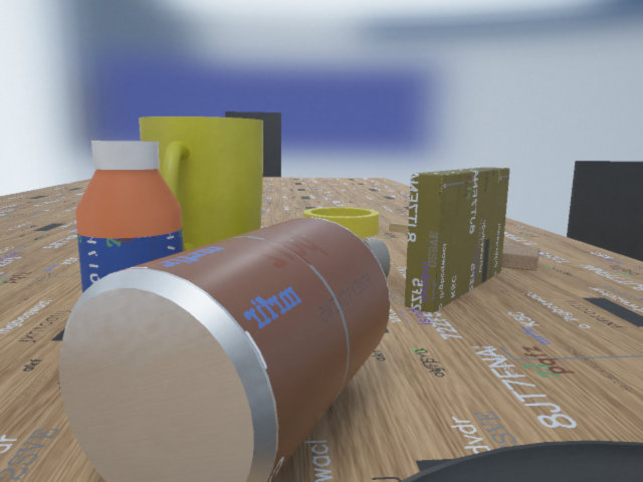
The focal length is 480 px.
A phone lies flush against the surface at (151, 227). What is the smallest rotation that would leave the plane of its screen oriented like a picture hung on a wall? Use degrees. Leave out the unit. 0
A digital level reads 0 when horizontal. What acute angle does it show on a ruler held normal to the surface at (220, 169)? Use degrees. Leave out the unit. 2
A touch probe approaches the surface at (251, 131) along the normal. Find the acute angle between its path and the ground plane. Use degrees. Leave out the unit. 1
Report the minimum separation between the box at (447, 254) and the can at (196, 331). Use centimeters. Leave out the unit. 10
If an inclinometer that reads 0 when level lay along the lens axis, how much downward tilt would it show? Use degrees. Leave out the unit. 11
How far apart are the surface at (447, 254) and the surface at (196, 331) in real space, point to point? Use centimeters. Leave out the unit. 23
